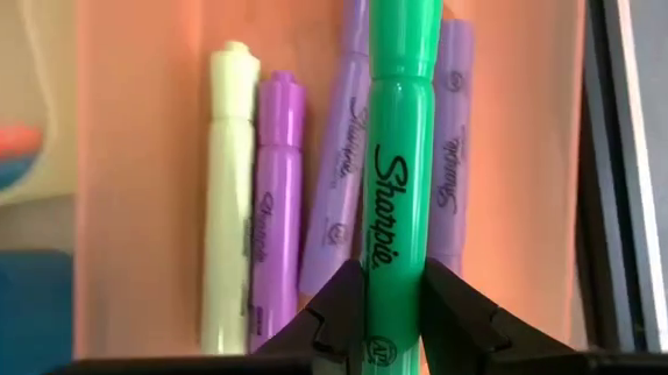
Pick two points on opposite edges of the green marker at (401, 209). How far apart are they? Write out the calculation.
Physical size: about 1.5 cm
Opposite edges: (364, 207), (428, 211)
Size in the image = sqrt((428 - 364)^2 + (211 - 207)^2) = 64 px
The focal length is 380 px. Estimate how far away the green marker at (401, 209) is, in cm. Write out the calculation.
Distance = focal length * physical size / size in the image = 380 * 1.5 / 64 = 8.9 cm
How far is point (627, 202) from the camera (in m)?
0.165
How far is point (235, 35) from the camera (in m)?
0.154
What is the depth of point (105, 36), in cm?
14.8
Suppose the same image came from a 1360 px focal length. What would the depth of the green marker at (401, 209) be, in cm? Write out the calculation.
Distance = focal length * physical size / size in the image = 1360 * 1.5 / 64 = 31.9 cm
